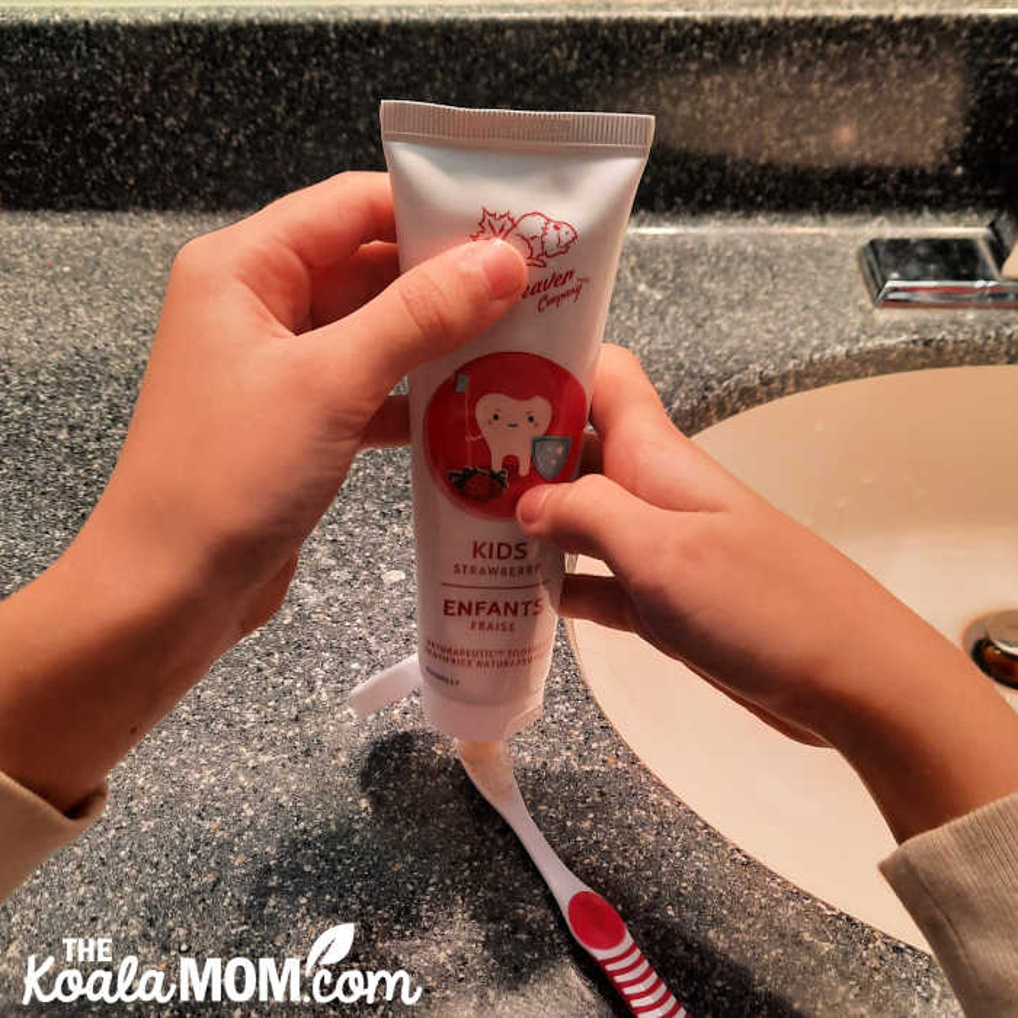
Input: is the white toothpaste tube at <503, 381> nearer to camera compared to the point at <247, 774>
Reply YES or NO.
Output: YES
Input: distance camera the point at <460, 464>
Reply in plain English.
Output: Looking through the camera, the point at <460, 464> is about 28.1 cm away.
Input: What's the distance to the point at <733, 809> from the camera position? Reply in plain English.
Output: Along the camera's viewing axis, the point at <733, 809> is 37.3 cm out.
